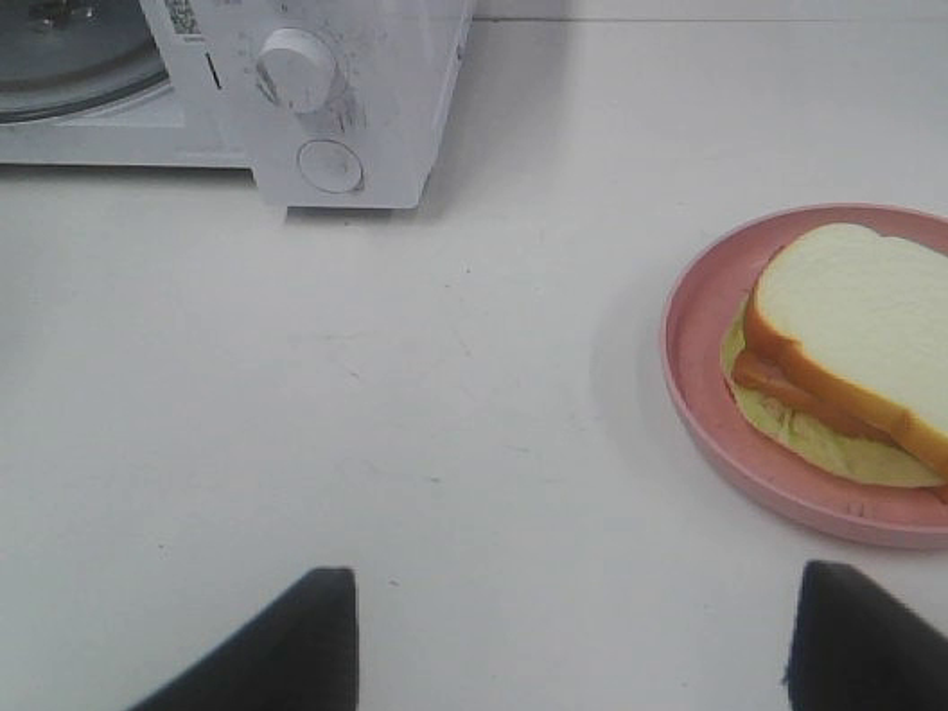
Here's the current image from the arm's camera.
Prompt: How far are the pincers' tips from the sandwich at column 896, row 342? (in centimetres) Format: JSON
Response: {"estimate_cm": 31.2}

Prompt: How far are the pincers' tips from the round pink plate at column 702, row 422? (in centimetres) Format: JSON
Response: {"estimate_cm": 31.0}

